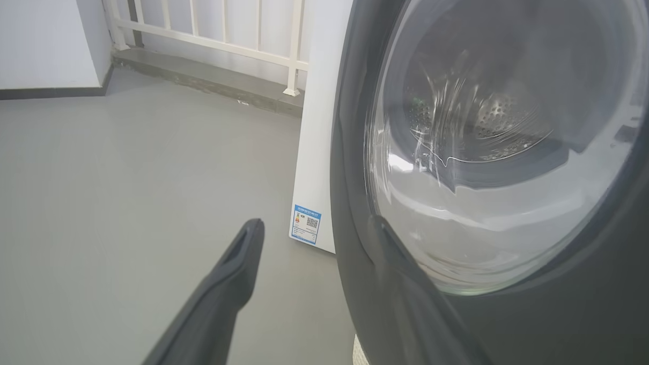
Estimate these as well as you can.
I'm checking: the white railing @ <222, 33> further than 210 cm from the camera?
no
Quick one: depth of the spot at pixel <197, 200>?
73 cm from the camera.
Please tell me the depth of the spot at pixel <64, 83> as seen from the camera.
The spot at pixel <64, 83> sits about 108 cm away.
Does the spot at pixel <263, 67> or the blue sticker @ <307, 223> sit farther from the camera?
The spot at pixel <263, 67> is more distant.
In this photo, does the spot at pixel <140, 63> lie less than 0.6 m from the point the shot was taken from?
no
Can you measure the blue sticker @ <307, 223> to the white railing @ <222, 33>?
It's about 111 cm.
